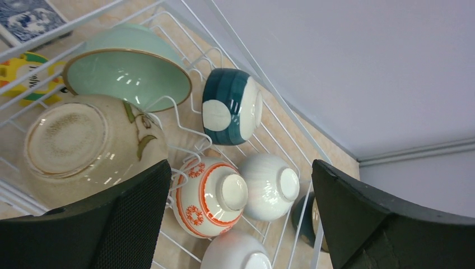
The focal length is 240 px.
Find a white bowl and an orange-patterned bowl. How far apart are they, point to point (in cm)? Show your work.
White bowl: pixel (271, 179), depth ≈ 37.3 cm
Orange-patterned bowl: pixel (210, 199), depth ≈ 29.5 cm
Gap across the image ≈ 8.4 cm
Depth gap = 37.3 - 29.5 = 7.8 cm
Distance = √(gap across the image² + depth gap²) = √(8.4² + 7.8²) = 11.5 cm
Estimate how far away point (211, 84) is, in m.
0.307
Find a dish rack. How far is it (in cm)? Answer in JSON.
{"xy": [264, 144], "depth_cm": 51.3}
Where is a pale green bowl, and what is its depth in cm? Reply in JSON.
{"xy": [126, 65], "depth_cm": 26.2}
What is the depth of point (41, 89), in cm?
25.0
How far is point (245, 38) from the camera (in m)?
0.482
